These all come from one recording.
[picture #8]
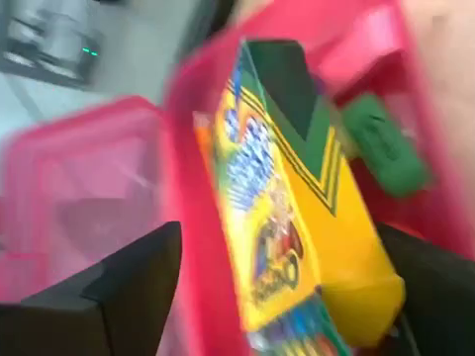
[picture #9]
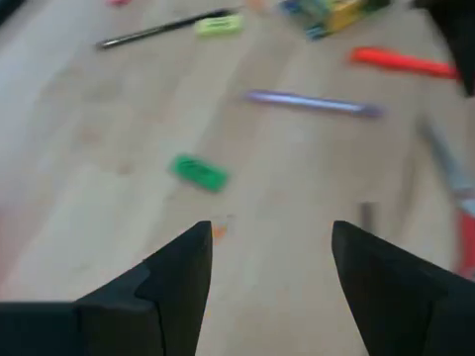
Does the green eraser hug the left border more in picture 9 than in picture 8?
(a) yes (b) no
(a) yes
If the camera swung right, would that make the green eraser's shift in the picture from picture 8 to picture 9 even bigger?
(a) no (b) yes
(b) yes
